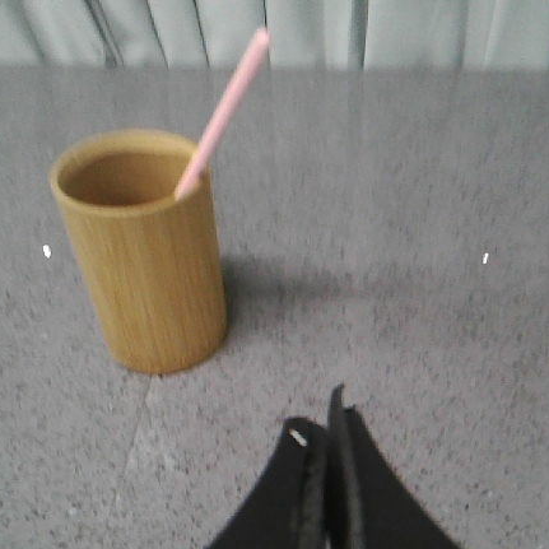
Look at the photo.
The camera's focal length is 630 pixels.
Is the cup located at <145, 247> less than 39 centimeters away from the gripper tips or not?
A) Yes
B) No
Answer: A
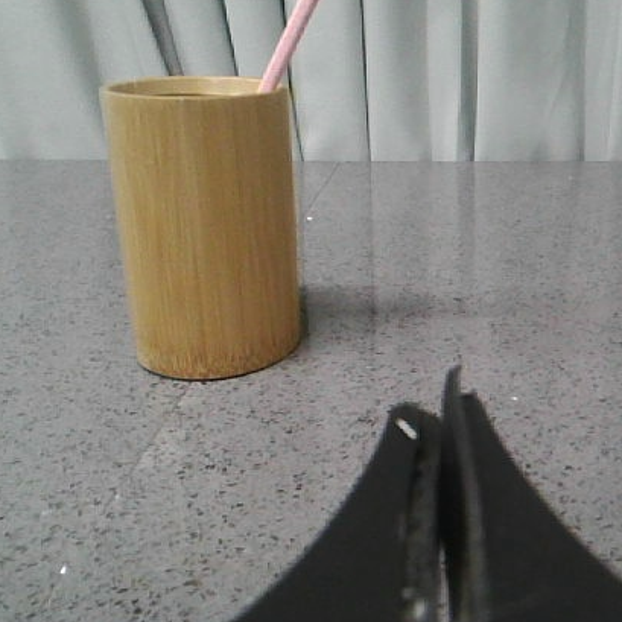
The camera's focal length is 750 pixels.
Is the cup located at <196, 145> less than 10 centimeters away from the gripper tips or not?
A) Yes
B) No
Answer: B
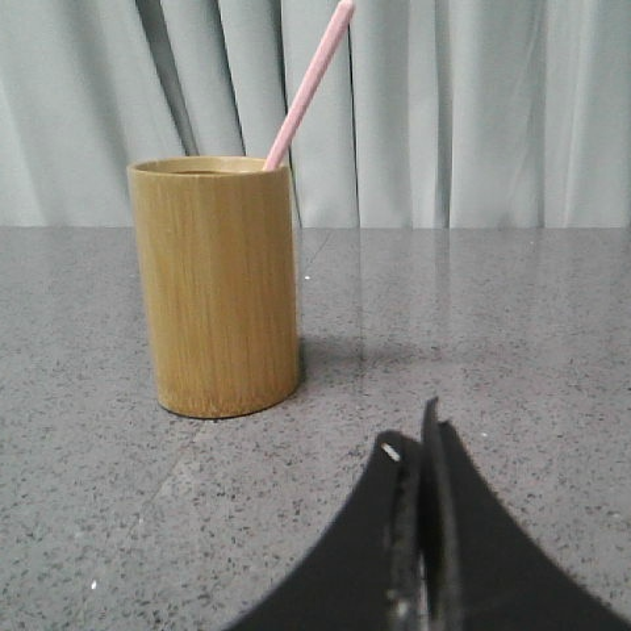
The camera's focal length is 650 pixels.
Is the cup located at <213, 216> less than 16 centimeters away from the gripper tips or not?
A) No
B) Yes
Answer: A
